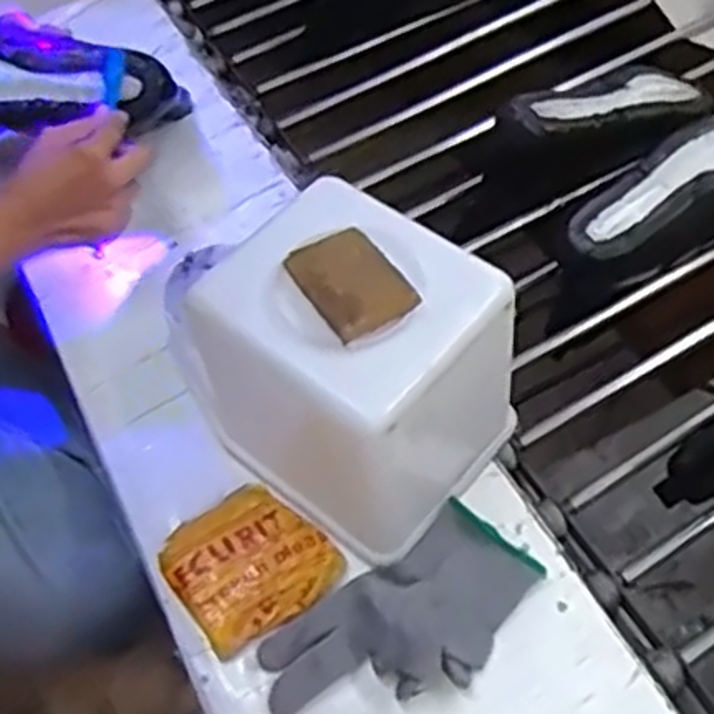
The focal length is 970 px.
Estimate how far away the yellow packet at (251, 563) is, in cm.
60.1
